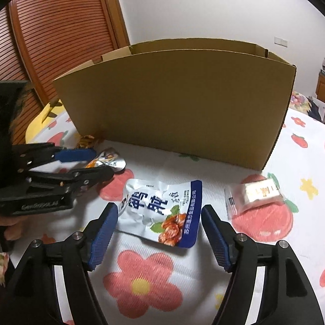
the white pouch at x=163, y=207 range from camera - 126 mm
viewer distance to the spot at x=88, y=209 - 152 mm
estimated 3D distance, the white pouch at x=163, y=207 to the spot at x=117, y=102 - 120 mm
